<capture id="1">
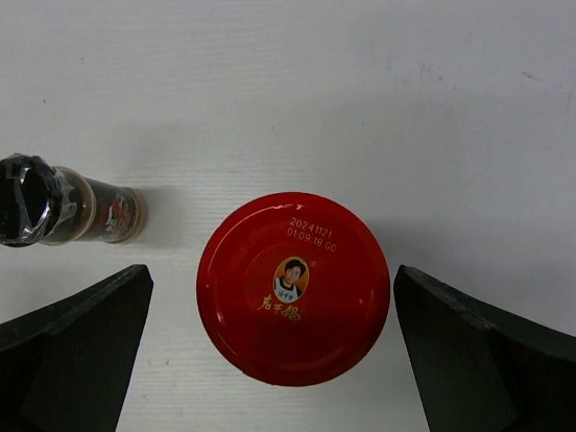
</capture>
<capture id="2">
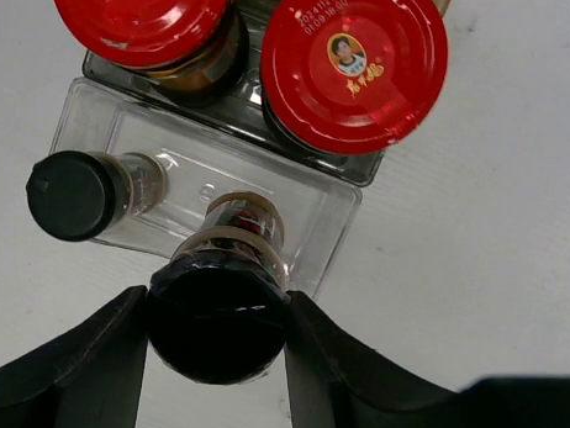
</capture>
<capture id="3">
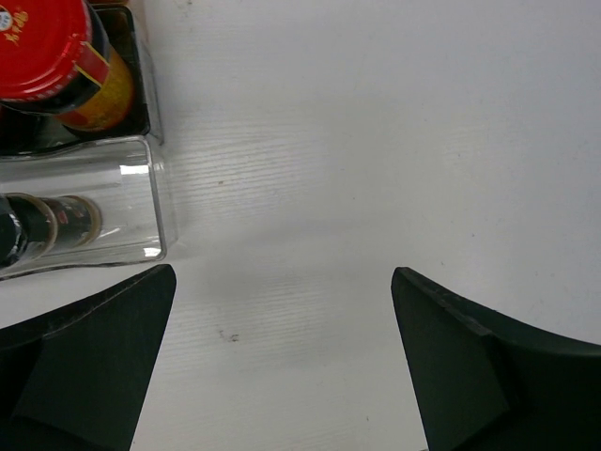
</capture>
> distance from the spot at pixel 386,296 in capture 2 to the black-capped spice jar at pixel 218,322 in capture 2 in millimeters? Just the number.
211
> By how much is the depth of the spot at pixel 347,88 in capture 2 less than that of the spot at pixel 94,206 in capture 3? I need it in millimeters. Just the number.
108
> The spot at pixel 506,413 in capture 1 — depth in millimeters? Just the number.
77
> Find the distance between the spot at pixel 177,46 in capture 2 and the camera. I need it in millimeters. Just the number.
171
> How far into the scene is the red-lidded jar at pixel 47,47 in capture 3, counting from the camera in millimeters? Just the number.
153
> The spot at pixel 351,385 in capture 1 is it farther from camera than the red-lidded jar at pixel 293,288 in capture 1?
Yes
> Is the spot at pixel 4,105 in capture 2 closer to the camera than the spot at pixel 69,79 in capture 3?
No
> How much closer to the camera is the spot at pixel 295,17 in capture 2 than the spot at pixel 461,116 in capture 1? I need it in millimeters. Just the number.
98
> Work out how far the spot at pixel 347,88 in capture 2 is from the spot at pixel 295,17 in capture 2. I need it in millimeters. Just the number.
30
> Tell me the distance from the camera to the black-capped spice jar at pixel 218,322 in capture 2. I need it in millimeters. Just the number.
131
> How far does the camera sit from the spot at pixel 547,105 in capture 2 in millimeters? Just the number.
315
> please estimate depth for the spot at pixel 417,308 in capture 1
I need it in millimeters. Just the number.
125
